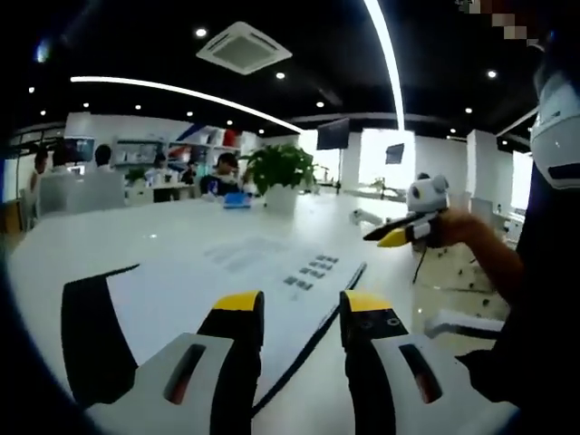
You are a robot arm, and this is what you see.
**the spot at pixel x=404, y=343 vs the spot at pixel x=333, y=92, which is further away**
the spot at pixel x=333, y=92

**the spot at pixel x=426, y=198 vs the spot at pixel x=342, y=140, which is further away**
the spot at pixel x=342, y=140

**the spot at pixel x=176, y=142 vs the spot at pixel x=237, y=184, which is further away**
the spot at pixel x=176, y=142

